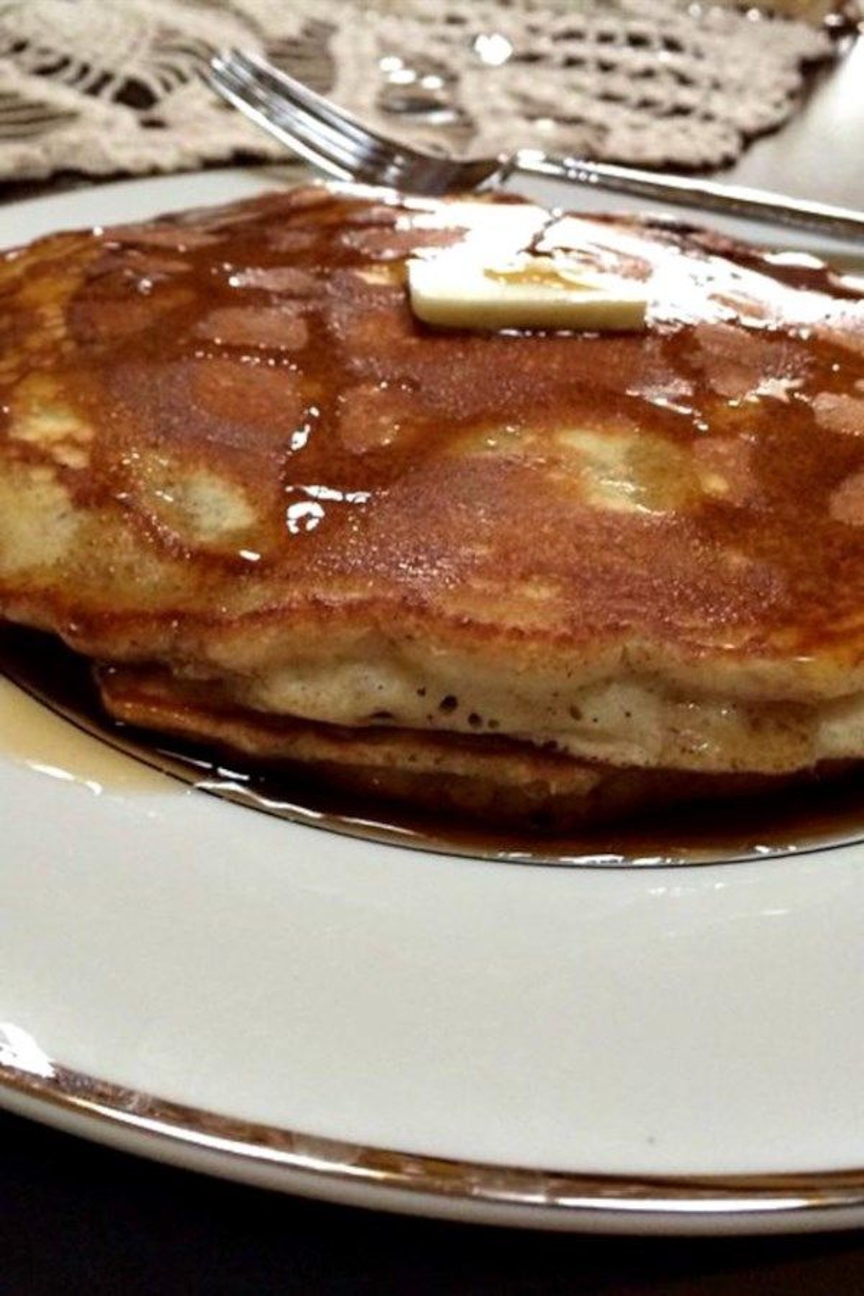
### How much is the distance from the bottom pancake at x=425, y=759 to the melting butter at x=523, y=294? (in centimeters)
They're about 8.3 centimeters apart.

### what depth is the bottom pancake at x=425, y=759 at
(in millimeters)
It's about 299 millimeters away.

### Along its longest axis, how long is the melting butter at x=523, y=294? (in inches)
I'd put the melting butter at x=523, y=294 at 1.5 inches.

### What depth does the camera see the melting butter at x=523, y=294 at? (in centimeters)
Looks like 33.9 centimeters.

